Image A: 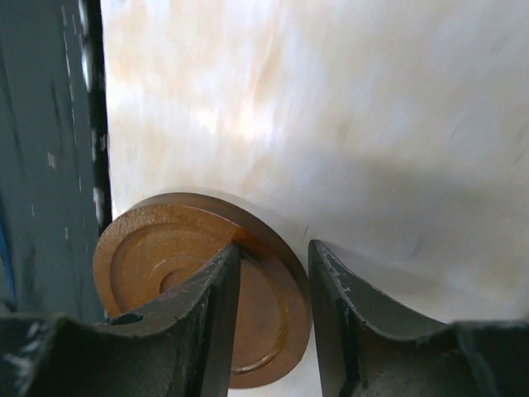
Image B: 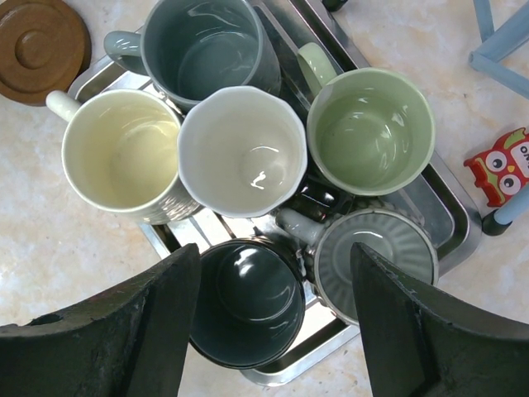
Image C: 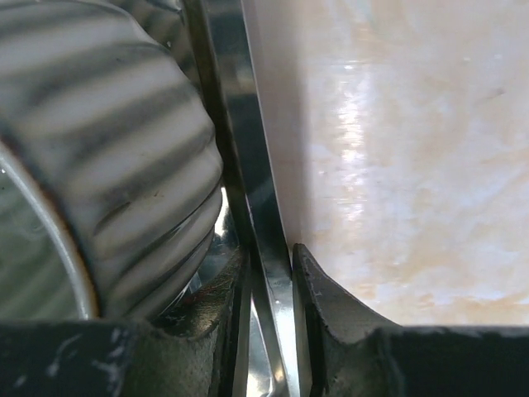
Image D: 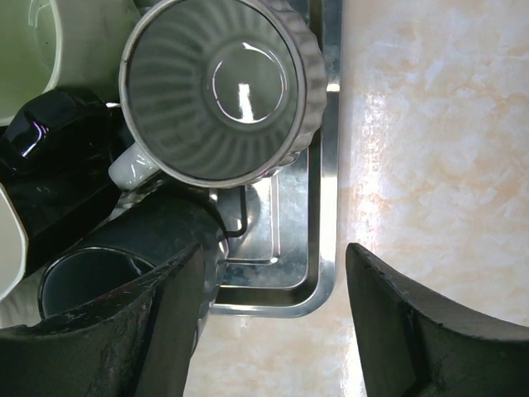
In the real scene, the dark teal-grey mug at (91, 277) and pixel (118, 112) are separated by 9.2 cm, point to point.
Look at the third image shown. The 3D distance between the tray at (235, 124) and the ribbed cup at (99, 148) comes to 4.9 cm.
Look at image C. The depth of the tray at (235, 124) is 12.5 cm.
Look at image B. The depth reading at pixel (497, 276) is 30.8 cm.
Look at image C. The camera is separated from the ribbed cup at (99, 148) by 8.8 cm.
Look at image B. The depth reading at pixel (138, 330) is 8.3 cm.
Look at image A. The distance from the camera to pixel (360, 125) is 12.1 cm.
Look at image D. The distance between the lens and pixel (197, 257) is 13.1 cm.
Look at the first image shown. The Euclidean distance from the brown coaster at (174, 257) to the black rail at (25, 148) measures 8.5 cm.
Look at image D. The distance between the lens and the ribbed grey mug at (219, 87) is 23.1 cm.
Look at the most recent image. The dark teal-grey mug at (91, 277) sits 19.6 cm from the camera.
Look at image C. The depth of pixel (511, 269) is 15.2 cm.
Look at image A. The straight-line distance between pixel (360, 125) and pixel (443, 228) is 4.9 cm.
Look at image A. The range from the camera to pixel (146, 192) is 16.0 cm.
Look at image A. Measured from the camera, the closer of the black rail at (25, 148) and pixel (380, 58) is pixel (380, 58).
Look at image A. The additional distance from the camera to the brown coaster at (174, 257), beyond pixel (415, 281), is 2.2 cm.
